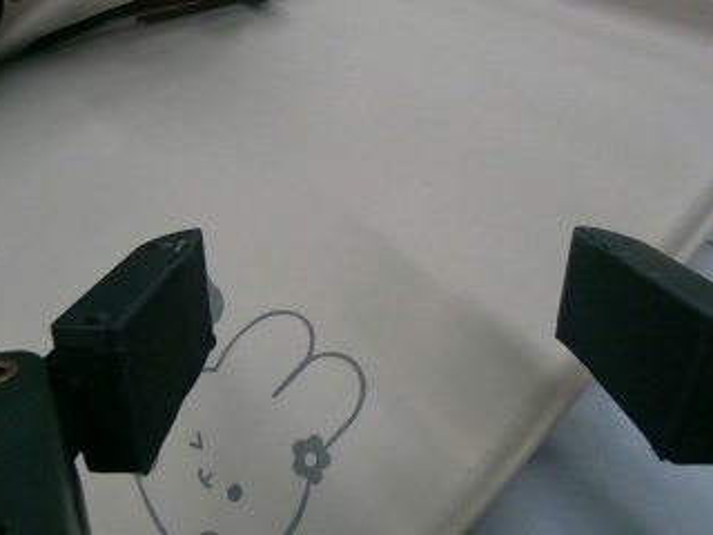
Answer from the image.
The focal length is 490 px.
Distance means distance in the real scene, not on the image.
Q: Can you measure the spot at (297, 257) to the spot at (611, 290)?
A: Around 10.1 centimetres.
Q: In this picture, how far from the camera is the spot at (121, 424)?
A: Close to 7.1 centimetres.
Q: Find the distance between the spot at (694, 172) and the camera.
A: Looks like 13.8 centimetres.
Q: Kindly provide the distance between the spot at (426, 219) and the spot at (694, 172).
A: About 7.7 centimetres, straight-line.
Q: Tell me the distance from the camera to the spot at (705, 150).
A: 14.0 centimetres or so.
